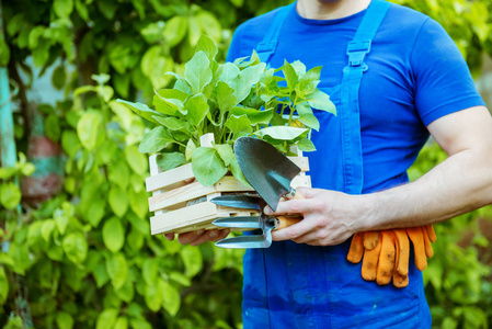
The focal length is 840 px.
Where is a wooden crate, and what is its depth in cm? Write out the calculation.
Location: (196, 197)
Endpoints: (150, 204), (308, 178)
Span in the image = √((308 − 150)² + (204 − 178)²) = 160 px
Physical span ≈ 27.0 cm
Depth = focal length × physical span / span in the image = 840 × 27.0 / 160 = 141.8 cm
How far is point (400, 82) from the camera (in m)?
1.511
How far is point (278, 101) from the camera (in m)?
1.452
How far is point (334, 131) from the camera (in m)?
1.527
